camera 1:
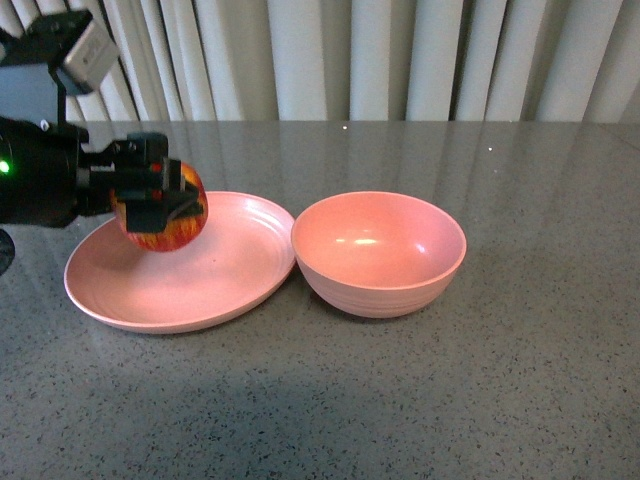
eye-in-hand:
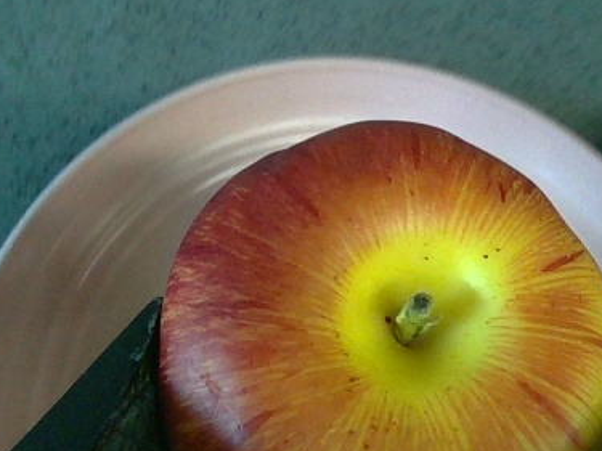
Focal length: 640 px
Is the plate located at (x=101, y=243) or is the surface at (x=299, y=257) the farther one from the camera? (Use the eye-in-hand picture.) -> the plate located at (x=101, y=243)
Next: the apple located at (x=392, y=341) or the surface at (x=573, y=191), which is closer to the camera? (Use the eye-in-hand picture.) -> the apple located at (x=392, y=341)
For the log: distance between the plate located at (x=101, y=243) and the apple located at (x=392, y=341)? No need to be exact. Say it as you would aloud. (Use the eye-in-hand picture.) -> twelve centimetres
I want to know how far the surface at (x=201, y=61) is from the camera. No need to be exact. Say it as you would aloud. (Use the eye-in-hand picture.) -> twenty-three centimetres
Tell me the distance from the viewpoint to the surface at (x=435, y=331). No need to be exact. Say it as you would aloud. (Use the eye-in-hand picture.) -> eight centimetres
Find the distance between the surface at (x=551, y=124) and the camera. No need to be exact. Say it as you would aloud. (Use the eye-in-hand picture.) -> nineteen centimetres
